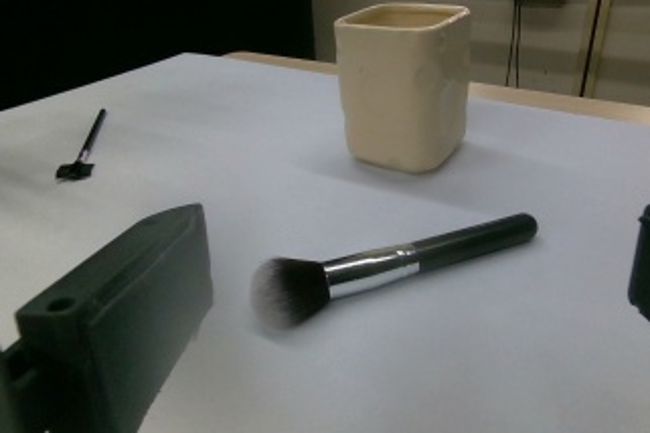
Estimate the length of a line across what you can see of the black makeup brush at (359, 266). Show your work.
True span ≈ 16.1 cm
Edges: (254, 302), (523, 212)
Span in the image = √((523 − 254)² + (302 − 212)²) = 284 px
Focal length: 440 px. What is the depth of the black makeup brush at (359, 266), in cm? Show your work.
Depth = focal length × true span ÷ span in the image = 440 × 16.1 ÷ 284 = 24.9 cm
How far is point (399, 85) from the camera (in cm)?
29.5
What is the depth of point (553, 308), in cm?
21.9
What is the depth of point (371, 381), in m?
0.191
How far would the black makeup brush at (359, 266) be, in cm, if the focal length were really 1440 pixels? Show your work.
Depth = focal length × true span ÷ span in the image = 1440 × 16.1 ÷ 284 = 81.6 cm
